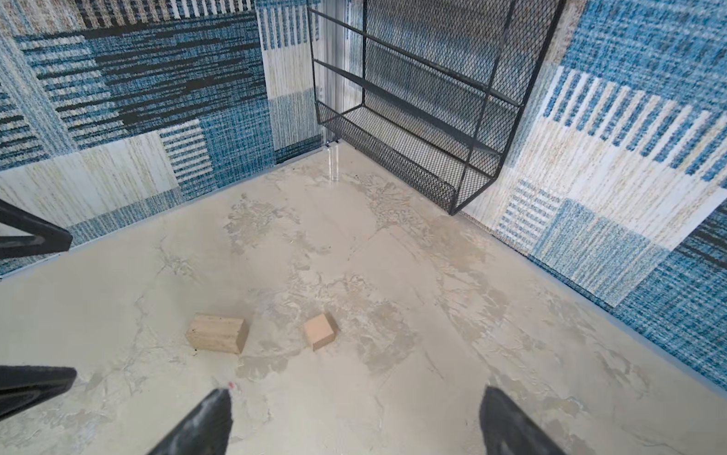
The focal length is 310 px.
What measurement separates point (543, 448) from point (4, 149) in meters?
0.641

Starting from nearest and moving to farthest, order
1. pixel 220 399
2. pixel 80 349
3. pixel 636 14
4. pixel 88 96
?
1. pixel 220 399
2. pixel 636 14
3. pixel 80 349
4. pixel 88 96

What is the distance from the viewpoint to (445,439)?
1.054ft

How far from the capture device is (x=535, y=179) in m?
0.481

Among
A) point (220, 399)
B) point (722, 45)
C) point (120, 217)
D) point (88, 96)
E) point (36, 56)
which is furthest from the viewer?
point (120, 217)

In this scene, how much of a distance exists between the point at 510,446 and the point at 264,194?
55.8cm

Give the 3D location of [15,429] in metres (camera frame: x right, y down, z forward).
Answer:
(-0.347, 0.189, 0.299)

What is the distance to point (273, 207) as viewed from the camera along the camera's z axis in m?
0.553

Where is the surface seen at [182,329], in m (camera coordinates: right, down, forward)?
(-0.228, 0.120, 0.383)

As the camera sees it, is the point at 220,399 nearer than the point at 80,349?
Yes

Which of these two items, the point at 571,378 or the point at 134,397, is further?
the point at 571,378

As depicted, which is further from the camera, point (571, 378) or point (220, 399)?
point (571, 378)

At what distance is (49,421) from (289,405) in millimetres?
241

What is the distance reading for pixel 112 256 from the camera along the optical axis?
455 millimetres

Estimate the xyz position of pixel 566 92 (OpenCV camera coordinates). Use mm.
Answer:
(262, -163, 410)

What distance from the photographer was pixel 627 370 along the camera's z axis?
1.272ft

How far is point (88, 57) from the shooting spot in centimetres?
41.9

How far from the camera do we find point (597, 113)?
0.394 m

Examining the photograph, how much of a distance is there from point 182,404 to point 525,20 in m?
0.581

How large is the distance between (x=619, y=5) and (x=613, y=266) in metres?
0.303

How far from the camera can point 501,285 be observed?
468 mm

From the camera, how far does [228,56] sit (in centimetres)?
54.1

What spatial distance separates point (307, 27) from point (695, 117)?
1.962 feet
